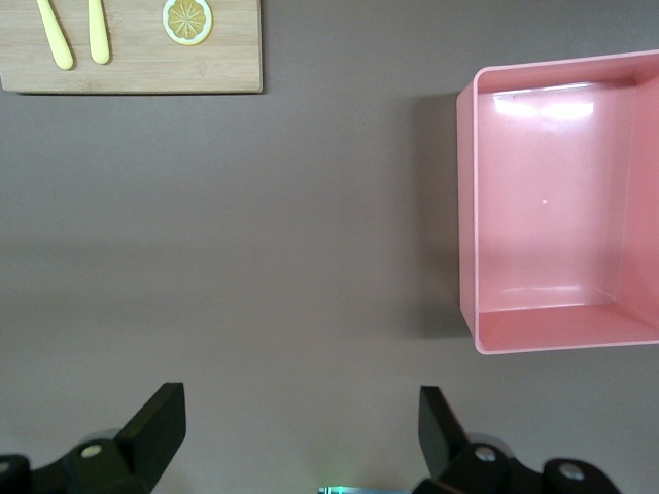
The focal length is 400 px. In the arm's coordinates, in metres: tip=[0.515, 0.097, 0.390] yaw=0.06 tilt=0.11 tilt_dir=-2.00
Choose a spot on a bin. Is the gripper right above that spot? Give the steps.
Bin: at (467, 206)
Spot straight below the gripper: (335, 233)
Gap right in the picture ≈ 0.160 m
Gap up in the picture ≈ 0.040 m
Picture right, in the arm's axes = (cos(yaw), sin(yaw)) = (cos(0.06), sin(0.06)) = (0.998, 0.060)
Picture up, in the arm's axes = (-sin(yaw), cos(yaw)) = (-0.060, 0.998)
Move = gap right × picture right + gap up × picture up = 0.160 × (0.998, 0.060) + 0.040 × (-0.060, 0.998) = (0.157, 0.050) m
New position = tip + move = (0.515, 0.097) + (0.157, 0.050) = (0.672, 0.147) m
Distance to move = √(0.157² + 0.050²) = 0.165 m
Lined up (within 0.02 m)? 0.165 ≥ 0.02, so no
